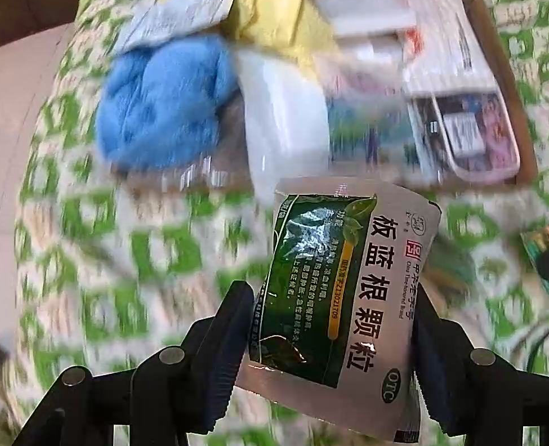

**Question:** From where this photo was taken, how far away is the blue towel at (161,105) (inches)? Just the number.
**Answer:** 7.5

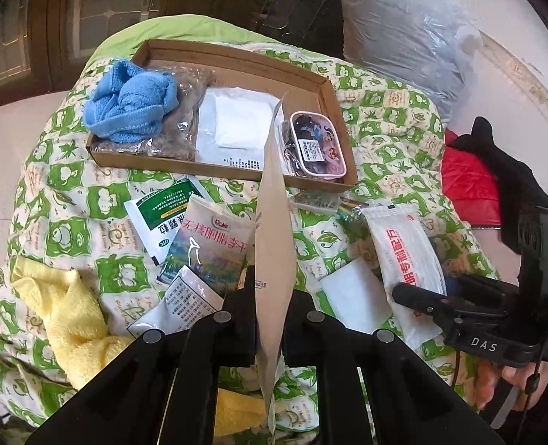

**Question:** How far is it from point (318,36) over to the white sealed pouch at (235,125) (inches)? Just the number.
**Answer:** 38.3

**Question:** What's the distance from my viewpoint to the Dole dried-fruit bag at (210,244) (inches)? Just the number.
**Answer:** 7.3

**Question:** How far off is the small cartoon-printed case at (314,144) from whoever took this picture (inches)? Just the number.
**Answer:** 10.3

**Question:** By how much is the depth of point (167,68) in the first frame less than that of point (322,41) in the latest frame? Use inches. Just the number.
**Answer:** 24.8

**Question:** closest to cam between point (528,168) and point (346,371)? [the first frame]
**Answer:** point (346,371)

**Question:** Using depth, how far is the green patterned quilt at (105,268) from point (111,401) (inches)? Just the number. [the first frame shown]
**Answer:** 5.9

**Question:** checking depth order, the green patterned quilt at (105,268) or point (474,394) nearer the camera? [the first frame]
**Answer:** point (474,394)

